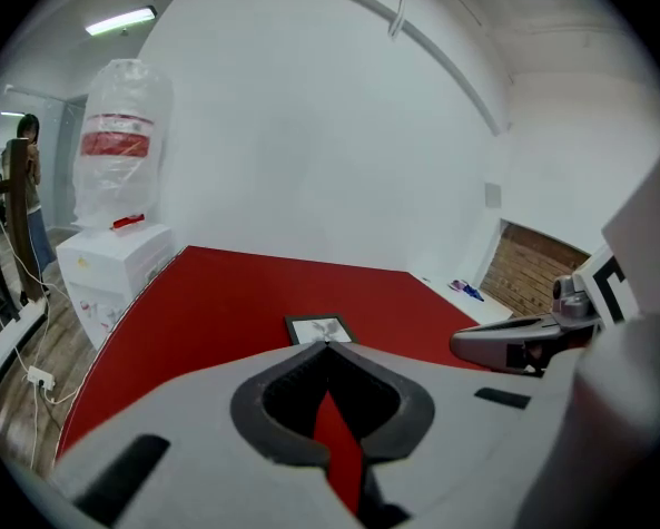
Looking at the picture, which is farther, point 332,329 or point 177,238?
point 177,238

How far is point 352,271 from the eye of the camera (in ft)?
2.547

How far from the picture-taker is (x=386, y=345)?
1.288 feet

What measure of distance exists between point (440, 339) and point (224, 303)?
63.8 cm

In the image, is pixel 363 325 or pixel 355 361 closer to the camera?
pixel 355 361

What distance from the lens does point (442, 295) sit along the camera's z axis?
818 mm

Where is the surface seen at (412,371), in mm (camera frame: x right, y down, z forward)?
(36, 47, 63)

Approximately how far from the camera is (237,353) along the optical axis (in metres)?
0.265

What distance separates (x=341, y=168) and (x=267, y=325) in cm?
62.5

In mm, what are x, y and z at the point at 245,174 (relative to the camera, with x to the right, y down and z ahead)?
(-305, -327, 524)

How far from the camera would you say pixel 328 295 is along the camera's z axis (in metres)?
0.536

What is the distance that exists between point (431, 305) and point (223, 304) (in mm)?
775

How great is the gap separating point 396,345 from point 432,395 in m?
0.417

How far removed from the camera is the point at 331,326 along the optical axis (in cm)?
39.1

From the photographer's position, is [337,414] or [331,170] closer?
[337,414]

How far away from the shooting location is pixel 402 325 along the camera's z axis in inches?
19.23

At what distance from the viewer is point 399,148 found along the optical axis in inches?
25.74

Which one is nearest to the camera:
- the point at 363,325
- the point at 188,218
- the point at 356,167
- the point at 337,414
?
the point at 337,414

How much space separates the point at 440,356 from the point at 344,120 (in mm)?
880

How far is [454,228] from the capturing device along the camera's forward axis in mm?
965

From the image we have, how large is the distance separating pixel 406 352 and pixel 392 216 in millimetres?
632

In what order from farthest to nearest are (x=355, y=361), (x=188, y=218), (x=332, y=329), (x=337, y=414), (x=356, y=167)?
(x=356, y=167), (x=188, y=218), (x=332, y=329), (x=337, y=414), (x=355, y=361)

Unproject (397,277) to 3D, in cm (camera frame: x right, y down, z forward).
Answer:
(36.5, 7.3, 87.1)
